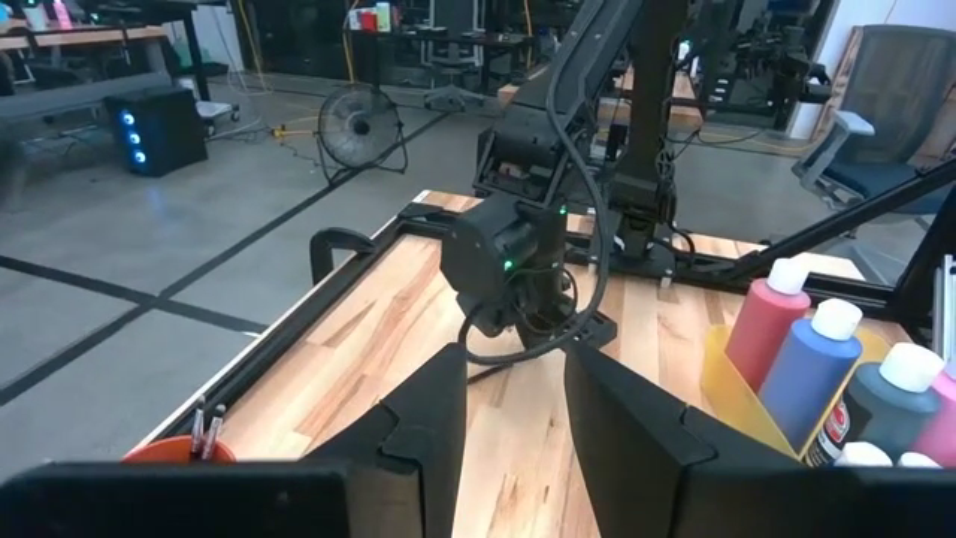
<question>If the white cap near [911, 366] is nudged a bit to the right in the camera view, does the horizontal gap between it and the orange cup shrink?</question>
<answer>no</answer>
<question>Sweeping your gaze down the frame from its upper edge, which would you notice first, the orange cup or the blue bottle near [822, 350]?</question>
<answer>the blue bottle</answer>
<question>If the image's left-right axis were kept as is, which side of the orange cup would the white cap near [911, 366] be on: left or right?</question>
<answer>right</answer>
<question>If objects in the photo were listed from top to bottom, which of the orange cup or the blue bottle near [822, 350] would come later?</question>
<answer>the orange cup</answer>
<question>If the blue bottle near [822, 350] were knocked straight sideways toward the closer of the photo's left and right edges, which edge would it head for, left or right?</question>
<answer>right</answer>
<question>Would shoving the blue bottle near [822, 350] leftward bring it closer to the middle of the picture?</question>
<answer>yes</answer>
